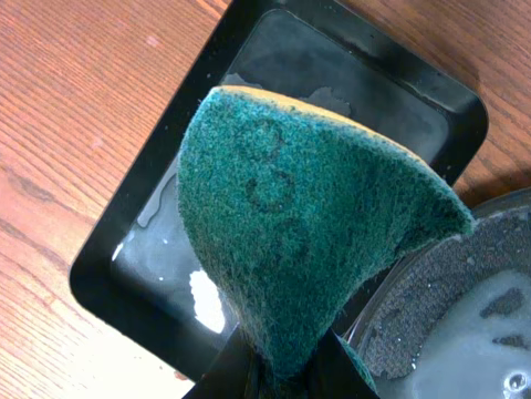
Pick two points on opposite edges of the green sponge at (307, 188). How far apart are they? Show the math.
True size ≈ 4.4 cm
Endpoints: (206, 272), (374, 133)
Apparent size = sqrt((374 - 206)^2 + (272 - 133)^2) = 218 px
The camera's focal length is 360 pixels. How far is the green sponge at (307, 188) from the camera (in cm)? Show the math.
Depth = focal length * true size / apparent size = 360 * 4.4 / 218 = 7.3 cm
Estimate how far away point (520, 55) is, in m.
0.267
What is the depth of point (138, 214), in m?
0.286
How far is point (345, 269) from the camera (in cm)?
7.0
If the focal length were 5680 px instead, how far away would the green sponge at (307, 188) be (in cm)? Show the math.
Depth = focal length * true size / apparent size = 5680 * 4.4 / 218 = 114.6 cm
